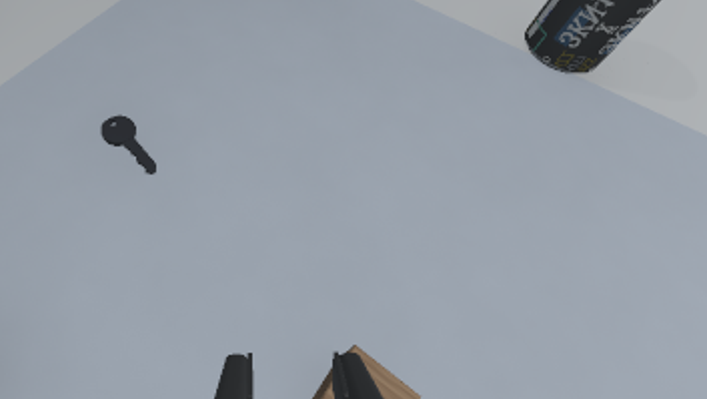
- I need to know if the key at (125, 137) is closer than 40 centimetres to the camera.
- Yes
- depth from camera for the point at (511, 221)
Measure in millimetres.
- Around 300 millimetres.
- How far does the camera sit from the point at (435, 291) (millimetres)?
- It's about 262 millimetres away.
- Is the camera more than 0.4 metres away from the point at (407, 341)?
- No
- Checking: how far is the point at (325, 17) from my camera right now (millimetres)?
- 349 millimetres.
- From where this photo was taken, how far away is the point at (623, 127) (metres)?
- 0.371 metres or so.
